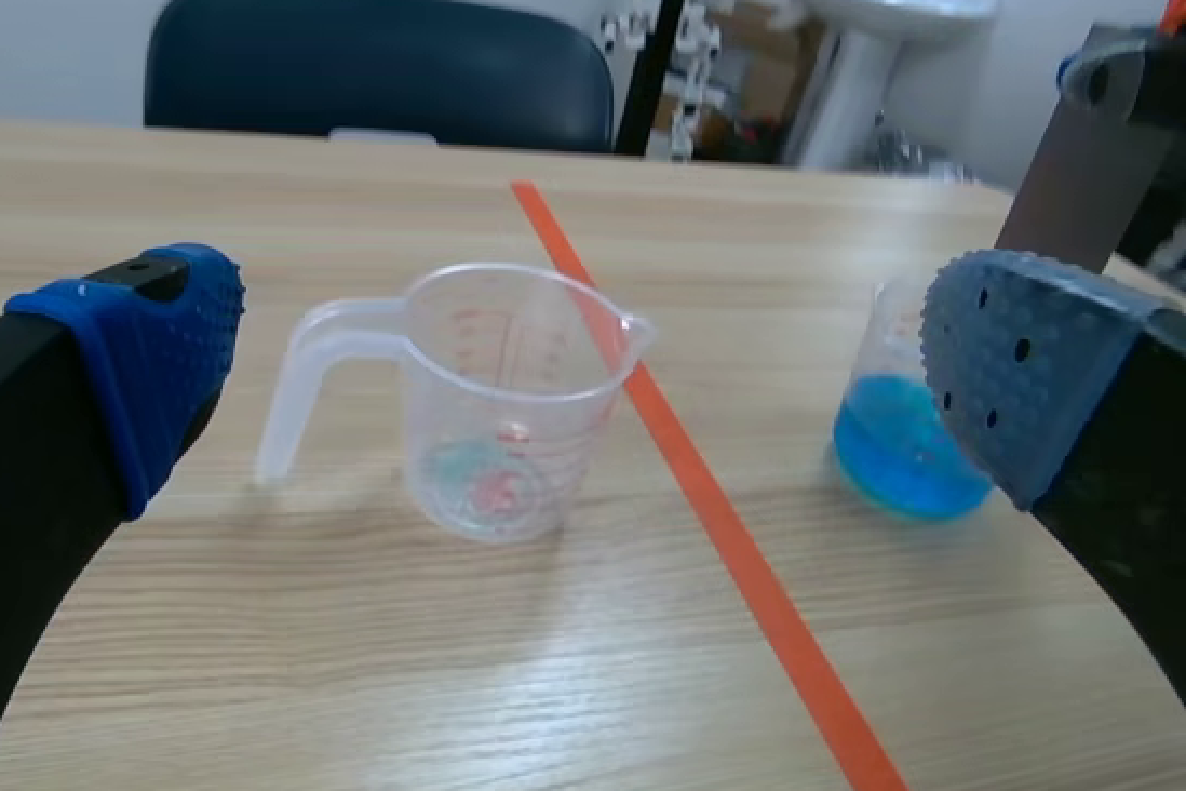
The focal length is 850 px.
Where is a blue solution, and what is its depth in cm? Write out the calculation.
Pixel: (895, 450)
Opposite edges: (855, 384), (946, 518)
Span in the image = sqrt((946 - 855)^2 + (518 - 384)^2) = 162 px
Physical span: about 7.4 cm
Depth = focal length * physical span / span in the image = 850 * 7.4 / 162 = 38.8 cm
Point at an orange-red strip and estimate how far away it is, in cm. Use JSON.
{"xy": [837, 716], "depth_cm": 30.0}
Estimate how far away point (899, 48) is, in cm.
261.2
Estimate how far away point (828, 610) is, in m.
0.343
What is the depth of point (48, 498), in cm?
8.1
